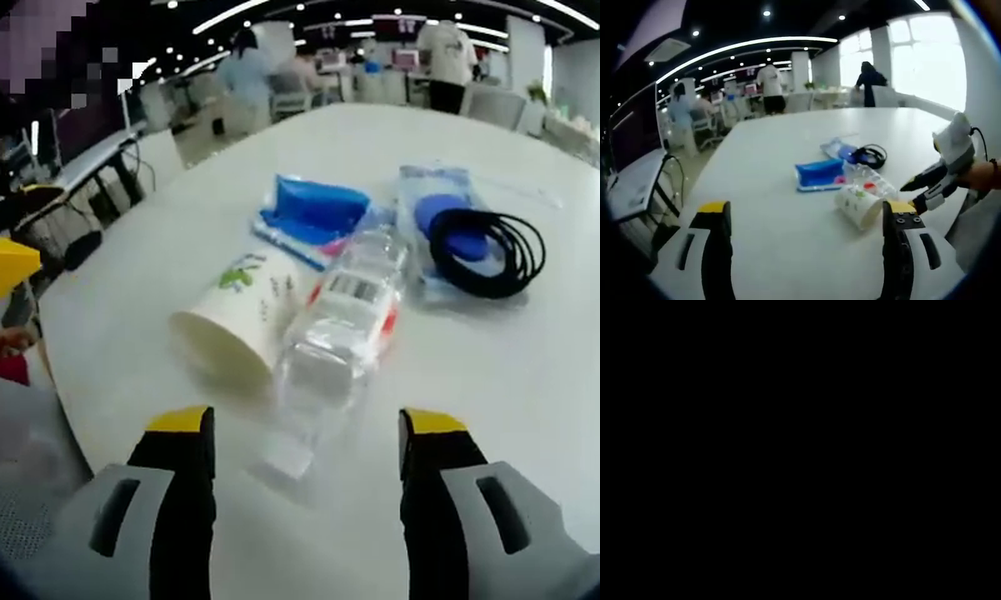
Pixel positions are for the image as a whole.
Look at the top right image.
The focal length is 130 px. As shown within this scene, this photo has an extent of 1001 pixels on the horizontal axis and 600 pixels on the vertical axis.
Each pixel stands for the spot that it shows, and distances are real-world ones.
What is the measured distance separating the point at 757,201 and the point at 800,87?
5.73 m

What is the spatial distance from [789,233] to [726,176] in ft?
0.93

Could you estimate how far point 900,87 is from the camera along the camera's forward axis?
2.02 metres

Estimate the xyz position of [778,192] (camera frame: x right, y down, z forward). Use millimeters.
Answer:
(-68, 115, 314)

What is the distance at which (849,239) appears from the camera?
187mm

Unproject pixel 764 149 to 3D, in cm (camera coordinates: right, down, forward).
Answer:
(-17.3, 1.1, 53.4)

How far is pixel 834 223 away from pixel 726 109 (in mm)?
3987

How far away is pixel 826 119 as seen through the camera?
868mm

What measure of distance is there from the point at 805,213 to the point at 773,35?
4.55m

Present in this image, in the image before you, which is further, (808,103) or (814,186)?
(808,103)

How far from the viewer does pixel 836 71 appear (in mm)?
4342

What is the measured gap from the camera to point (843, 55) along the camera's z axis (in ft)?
11.98

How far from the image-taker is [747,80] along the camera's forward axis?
2.73 metres

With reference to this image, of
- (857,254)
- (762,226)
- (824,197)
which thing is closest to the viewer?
(857,254)

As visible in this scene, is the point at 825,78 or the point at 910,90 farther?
the point at 825,78

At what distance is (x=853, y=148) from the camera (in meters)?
0.47

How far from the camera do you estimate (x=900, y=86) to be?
2.03 meters
